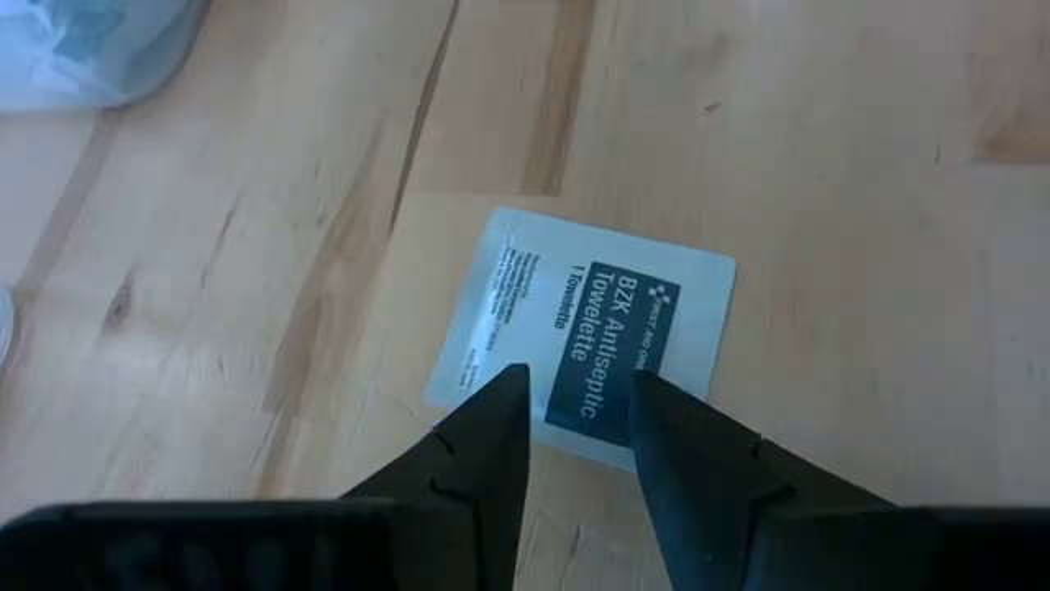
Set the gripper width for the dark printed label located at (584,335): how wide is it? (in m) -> That'd be about 0.020 meters.
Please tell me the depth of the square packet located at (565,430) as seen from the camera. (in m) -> 0.112 meters or so.
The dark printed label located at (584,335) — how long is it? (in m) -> 0.037 meters or so.
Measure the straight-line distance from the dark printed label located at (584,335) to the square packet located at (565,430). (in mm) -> It comes to 21 millimeters.
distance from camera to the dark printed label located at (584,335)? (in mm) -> It's roughly 118 millimeters from the lens.
